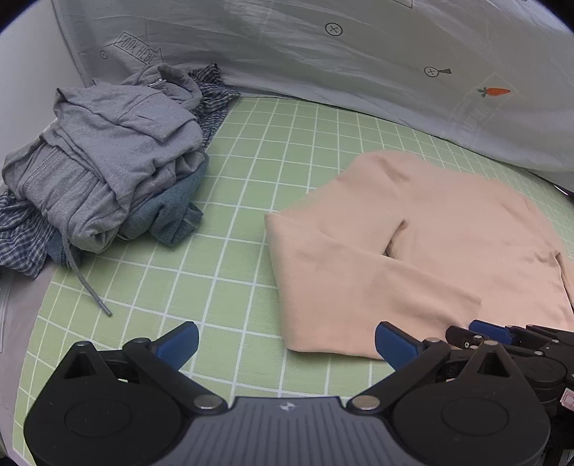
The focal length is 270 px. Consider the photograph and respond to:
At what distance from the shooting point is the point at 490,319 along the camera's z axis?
0.784ft

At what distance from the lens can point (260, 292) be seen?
25.2cm

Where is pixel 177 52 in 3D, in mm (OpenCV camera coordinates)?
(-230, -440, 398)

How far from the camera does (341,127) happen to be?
16.44 inches

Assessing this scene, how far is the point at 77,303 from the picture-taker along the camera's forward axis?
0.23 m

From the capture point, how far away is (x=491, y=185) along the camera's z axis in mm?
373

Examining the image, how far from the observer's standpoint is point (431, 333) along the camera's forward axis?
0.783ft

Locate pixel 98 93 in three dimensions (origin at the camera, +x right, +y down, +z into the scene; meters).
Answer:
(-0.270, -0.241, 0.254)

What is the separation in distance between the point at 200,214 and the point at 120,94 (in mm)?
228

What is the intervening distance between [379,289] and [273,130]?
0.30 meters

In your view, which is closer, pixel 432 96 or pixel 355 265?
pixel 355 265

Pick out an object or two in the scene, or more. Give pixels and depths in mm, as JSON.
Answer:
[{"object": "green grid mat", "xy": [251, 186], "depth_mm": 324}, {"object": "pale sheet", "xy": [323, 72], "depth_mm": 407}]

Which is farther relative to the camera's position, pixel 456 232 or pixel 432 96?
pixel 432 96

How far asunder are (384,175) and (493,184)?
253 millimetres

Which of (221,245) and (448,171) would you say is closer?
(221,245)

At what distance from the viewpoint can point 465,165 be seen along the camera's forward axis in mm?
406

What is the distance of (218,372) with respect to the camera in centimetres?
21.1

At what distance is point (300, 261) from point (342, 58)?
40.3 centimetres
